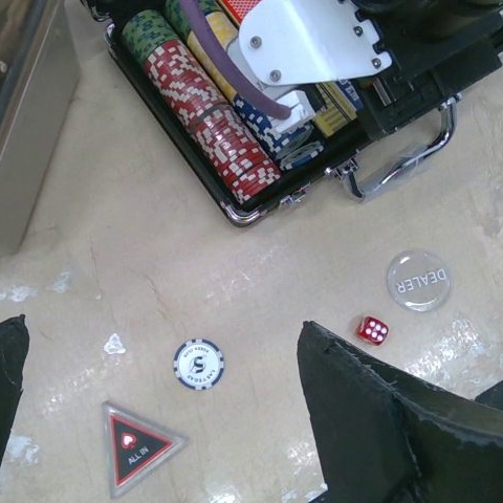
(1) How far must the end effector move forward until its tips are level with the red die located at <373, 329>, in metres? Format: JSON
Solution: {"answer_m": 0.108}
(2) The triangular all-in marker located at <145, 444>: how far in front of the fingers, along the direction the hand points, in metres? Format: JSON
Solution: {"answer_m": 0.041}
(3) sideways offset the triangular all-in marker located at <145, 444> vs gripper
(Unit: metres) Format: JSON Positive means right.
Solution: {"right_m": -0.024}
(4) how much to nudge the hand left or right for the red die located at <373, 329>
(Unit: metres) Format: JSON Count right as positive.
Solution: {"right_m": 0.153}
